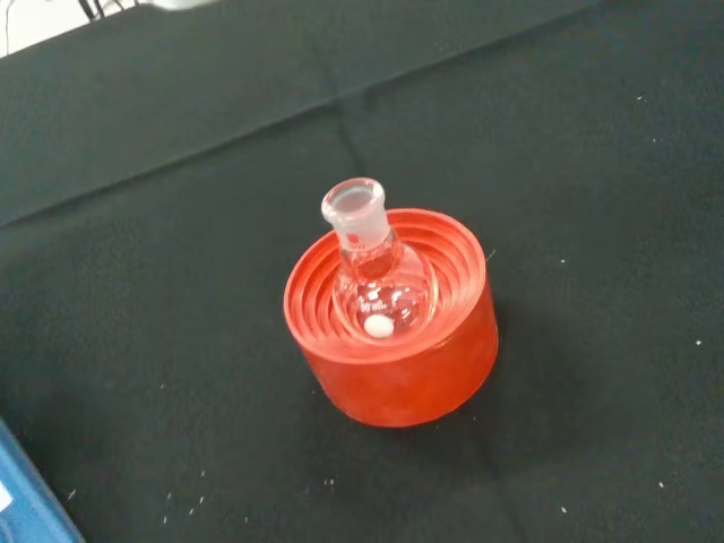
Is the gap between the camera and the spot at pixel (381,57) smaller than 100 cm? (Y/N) Y.
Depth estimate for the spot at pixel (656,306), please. About 0.329 m from the camera.
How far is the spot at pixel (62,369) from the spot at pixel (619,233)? They're about 0.318 m apart.
